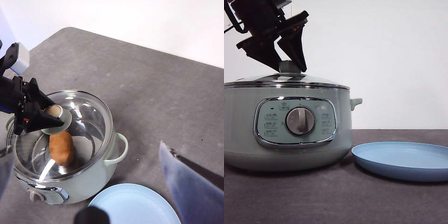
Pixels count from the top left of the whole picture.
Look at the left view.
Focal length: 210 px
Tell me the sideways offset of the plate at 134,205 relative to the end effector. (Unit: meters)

0.098 m to the right.

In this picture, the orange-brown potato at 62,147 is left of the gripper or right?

Left.

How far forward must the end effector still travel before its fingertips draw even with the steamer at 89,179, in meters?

0.226 m.

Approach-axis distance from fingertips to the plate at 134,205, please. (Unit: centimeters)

23.5 cm.

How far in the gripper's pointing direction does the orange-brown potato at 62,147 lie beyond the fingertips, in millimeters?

290 mm.

